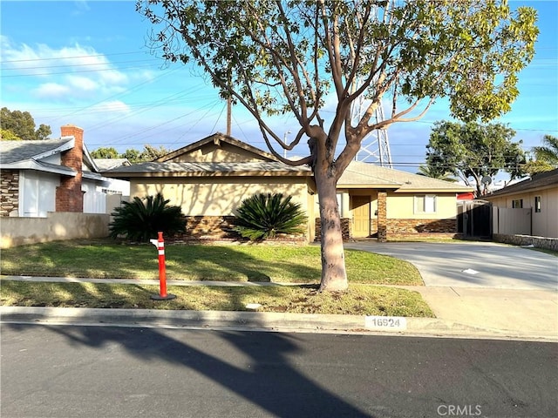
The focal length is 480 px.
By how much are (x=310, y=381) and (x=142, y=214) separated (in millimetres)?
13187

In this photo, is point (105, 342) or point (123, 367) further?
point (105, 342)

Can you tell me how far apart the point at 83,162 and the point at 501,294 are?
22413mm

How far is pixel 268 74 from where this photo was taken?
1052 centimetres

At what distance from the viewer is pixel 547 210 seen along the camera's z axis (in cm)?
2058

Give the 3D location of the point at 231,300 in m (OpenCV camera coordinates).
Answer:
(-0.83, 1.61, 8.46)

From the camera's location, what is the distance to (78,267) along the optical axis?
463 inches

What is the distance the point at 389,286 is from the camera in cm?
974

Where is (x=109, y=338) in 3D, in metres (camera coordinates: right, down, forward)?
(-2.32, 1.77, 6.60)

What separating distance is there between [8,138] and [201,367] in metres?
41.4

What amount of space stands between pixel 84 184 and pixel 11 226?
34.2 ft

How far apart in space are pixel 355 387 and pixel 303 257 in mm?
8955

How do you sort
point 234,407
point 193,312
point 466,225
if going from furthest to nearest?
point 466,225 > point 193,312 > point 234,407

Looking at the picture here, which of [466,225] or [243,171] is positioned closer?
[243,171]

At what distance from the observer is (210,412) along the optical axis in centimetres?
421

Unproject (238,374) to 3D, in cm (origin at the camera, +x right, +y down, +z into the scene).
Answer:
(-44, 179, 518)

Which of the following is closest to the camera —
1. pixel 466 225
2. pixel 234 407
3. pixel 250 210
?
pixel 234 407

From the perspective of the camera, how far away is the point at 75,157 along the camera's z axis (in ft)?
72.7

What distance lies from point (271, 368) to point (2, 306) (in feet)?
17.4

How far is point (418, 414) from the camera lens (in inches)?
165

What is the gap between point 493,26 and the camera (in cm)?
799

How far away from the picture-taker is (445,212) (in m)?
26.4
